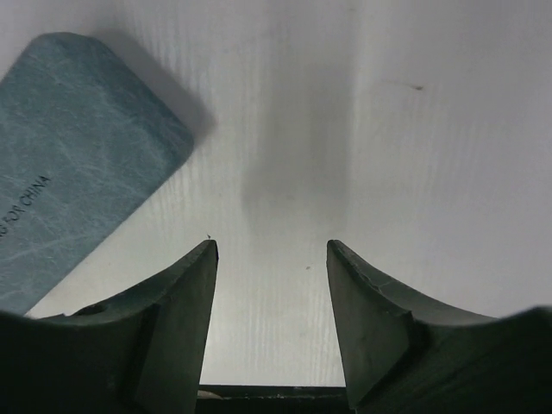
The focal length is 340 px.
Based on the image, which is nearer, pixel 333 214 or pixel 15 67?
pixel 15 67

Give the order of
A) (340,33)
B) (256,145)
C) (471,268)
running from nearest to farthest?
(340,33), (256,145), (471,268)

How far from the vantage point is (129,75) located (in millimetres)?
131

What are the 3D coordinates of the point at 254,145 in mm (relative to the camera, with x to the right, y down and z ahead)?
(-11, -30, 163)

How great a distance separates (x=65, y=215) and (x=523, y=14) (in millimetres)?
208

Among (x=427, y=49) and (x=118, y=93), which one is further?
(x=427, y=49)

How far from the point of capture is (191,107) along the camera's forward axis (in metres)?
0.155

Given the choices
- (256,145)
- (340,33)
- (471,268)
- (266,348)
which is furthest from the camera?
(266,348)

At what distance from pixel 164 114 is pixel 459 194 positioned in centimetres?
14.9

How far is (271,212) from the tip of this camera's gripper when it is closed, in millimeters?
33

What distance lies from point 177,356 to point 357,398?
5.5cm

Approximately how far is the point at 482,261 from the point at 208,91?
176 millimetres

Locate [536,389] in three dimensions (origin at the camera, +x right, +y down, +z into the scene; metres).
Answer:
(0.029, 0.020, 0.037)

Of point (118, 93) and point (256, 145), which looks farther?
point (256, 145)

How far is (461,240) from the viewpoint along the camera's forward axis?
0.609ft

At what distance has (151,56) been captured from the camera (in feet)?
0.478

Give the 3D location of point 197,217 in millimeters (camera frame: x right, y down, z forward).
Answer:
(-42, 5, 181)

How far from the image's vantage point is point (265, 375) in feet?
0.781

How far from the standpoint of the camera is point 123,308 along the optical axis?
0.075 meters

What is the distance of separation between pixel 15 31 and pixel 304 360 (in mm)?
240

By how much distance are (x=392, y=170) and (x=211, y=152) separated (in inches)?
3.55

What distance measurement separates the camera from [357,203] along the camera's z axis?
0.578ft

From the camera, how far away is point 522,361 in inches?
1.52

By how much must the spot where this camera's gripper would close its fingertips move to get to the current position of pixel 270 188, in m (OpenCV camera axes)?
(-0.001, -0.027, 0.024)

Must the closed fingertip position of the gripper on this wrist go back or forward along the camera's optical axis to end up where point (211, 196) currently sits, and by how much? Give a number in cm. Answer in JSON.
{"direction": "forward", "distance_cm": 2.6}

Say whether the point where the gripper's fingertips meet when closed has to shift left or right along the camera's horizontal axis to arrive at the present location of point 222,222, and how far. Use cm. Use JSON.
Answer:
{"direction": "left", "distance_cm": 2.7}

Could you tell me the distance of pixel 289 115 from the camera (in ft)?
0.513
